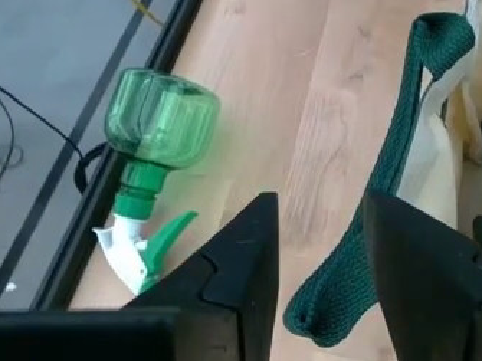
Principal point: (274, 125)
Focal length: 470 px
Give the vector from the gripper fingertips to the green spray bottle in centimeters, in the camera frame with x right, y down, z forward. [-9.6, -3.0, 25.4]
